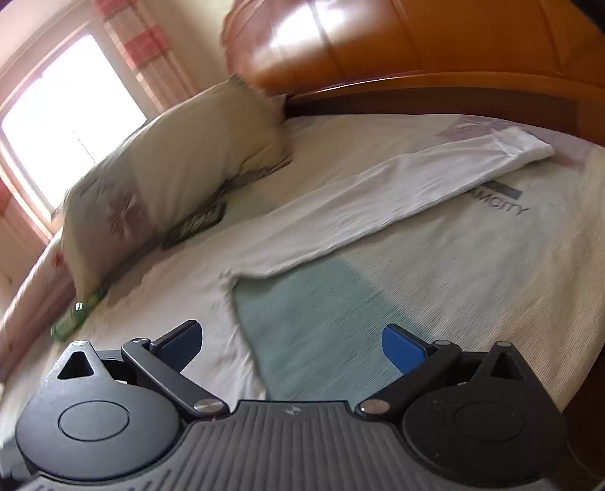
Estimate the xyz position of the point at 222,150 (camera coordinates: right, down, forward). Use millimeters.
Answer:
(-146, -229, 546)

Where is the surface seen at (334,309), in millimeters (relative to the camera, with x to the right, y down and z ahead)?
(33, 39, 223)

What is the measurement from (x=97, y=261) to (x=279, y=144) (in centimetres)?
52.0

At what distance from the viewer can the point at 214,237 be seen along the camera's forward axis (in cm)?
45.5

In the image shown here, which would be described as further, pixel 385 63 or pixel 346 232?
pixel 385 63

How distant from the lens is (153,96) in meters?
1.853

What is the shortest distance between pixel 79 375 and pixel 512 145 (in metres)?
0.403

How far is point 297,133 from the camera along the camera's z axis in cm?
68.7

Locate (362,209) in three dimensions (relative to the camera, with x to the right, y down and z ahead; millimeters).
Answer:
(75, -55, 293)

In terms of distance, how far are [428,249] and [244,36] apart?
1256 mm

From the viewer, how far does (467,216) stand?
0.689 feet

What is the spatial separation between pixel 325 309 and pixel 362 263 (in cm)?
5.3

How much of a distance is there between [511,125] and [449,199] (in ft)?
0.640

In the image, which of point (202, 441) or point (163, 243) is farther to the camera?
point (163, 243)

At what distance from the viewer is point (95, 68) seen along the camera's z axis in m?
1.656

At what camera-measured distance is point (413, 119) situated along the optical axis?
1.395ft

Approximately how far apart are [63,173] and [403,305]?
117.75 inches

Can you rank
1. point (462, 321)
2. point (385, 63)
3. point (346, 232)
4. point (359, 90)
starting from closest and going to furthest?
1. point (462, 321)
2. point (346, 232)
3. point (385, 63)
4. point (359, 90)

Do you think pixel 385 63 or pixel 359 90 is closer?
pixel 385 63

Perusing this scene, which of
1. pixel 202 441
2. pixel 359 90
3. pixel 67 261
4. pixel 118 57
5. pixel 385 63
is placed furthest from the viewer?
pixel 118 57

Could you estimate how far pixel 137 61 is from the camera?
1.638 meters

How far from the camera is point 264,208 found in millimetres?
449

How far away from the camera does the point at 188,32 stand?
174.7 centimetres
